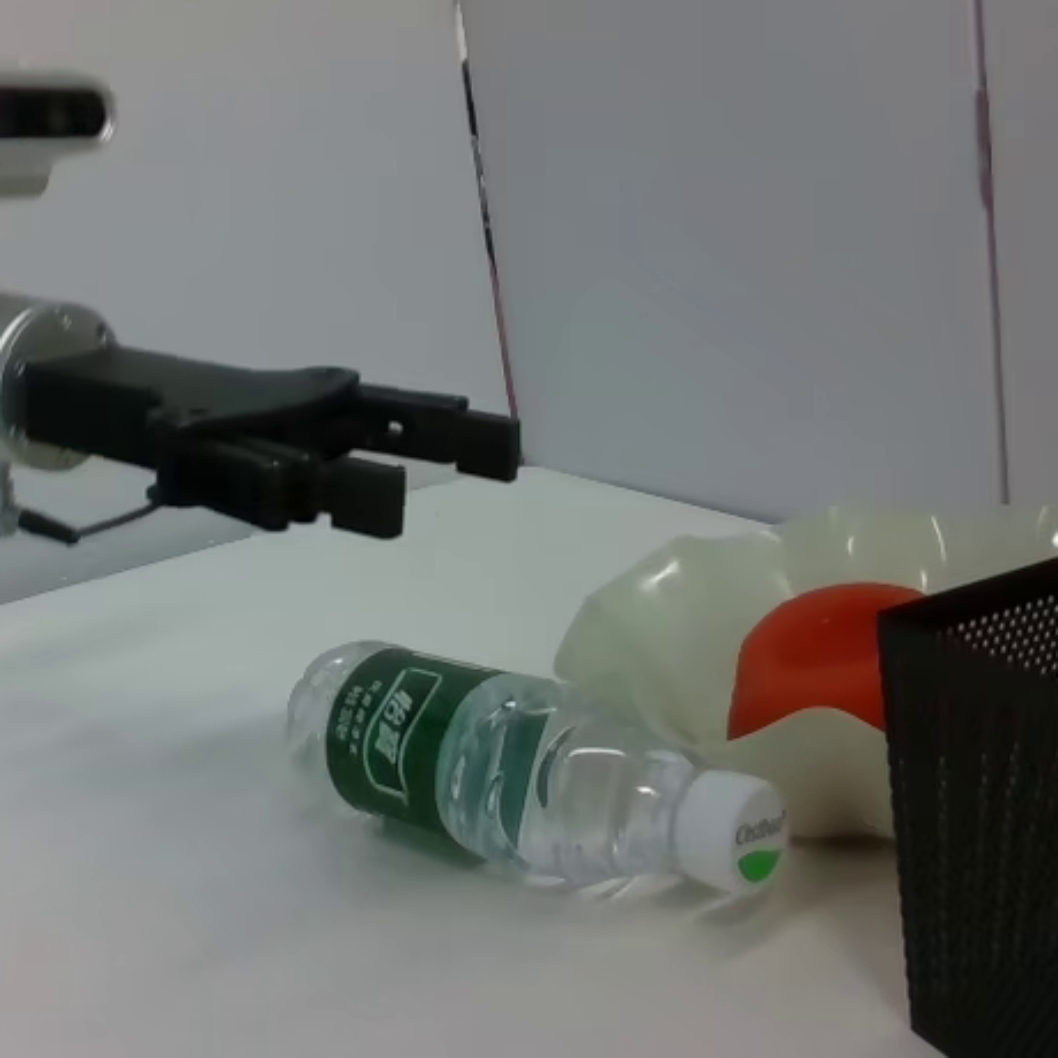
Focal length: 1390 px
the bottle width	6 cm
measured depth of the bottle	42 cm
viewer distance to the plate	54 cm
